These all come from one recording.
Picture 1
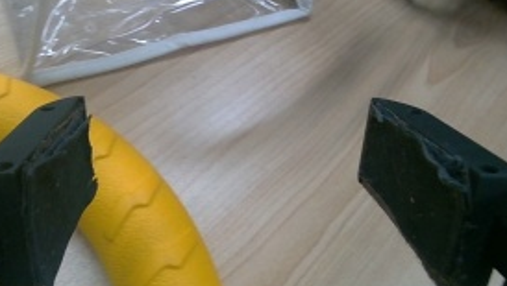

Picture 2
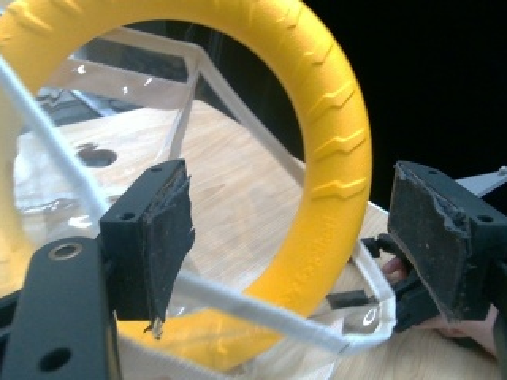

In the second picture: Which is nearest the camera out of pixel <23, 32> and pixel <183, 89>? pixel <23, 32>
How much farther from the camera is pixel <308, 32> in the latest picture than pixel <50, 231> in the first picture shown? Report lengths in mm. 79 mm
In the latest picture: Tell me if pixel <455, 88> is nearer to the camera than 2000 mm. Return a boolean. true
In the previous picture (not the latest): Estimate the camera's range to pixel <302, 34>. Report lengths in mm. 296 mm
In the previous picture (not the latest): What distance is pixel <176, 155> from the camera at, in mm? 217 mm
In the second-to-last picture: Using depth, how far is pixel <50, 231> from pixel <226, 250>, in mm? 131 mm
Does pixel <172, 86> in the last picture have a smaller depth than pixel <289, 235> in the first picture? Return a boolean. false
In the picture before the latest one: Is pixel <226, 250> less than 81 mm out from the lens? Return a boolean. false
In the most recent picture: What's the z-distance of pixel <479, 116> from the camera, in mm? 896 mm
